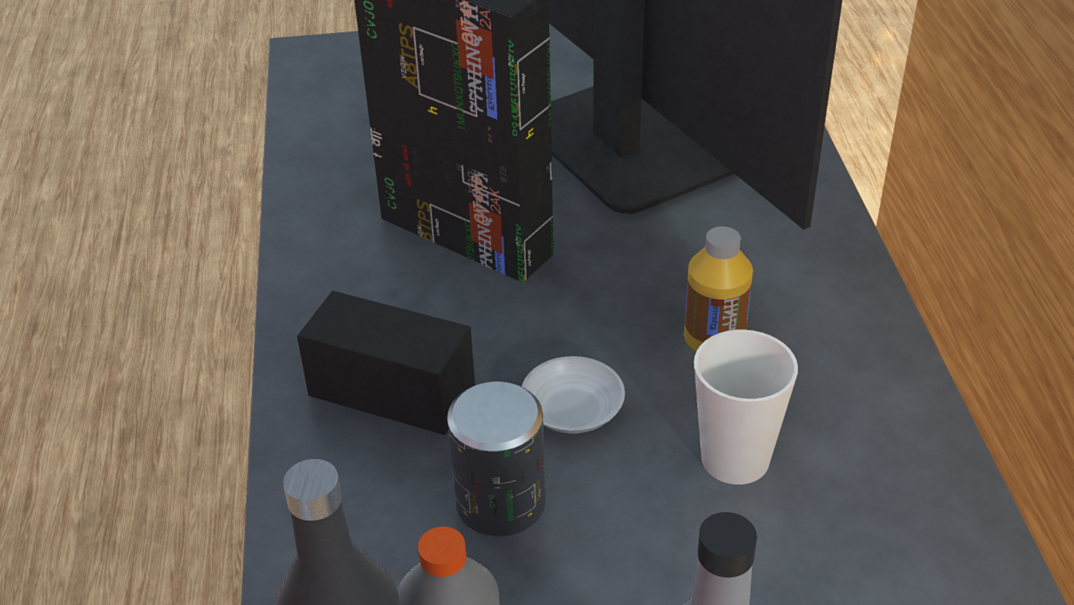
### Can you tell how far the bowl at (575,393) is from the camera?
Maybe 120 centimeters.

### camera-to-monitor at (706,88) minus camera-to-box at (386,360)?
Roughly 17 centimeters.

### Am I right that the can at (497,457) is closer to the camera than the spot at (373,299), or not? (yes/no)
yes

### Give the depth of the spot at (56,393) relative to the camera.
233 centimeters from the camera.

### What's the distance from my viewpoint to the spot at (443,228)?
The camera is 135 centimeters from the spot at (443,228).

### Of the spot at (225,477) and the spot at (813,576), which has the smaller depth?
The spot at (813,576) is closer.

### Judge whether the spot at (755,234) lies more than 80 centimeters away from the camera. (yes/no)
yes

